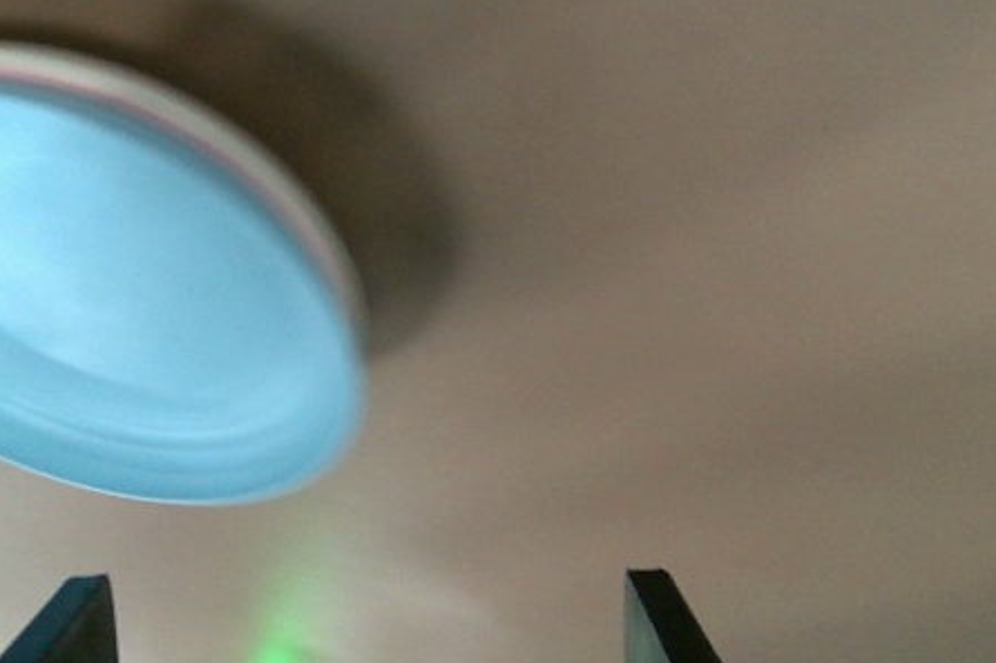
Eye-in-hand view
At which pixel can you see a blue plate, and how far away, in m?
(45, 286), 0.300m
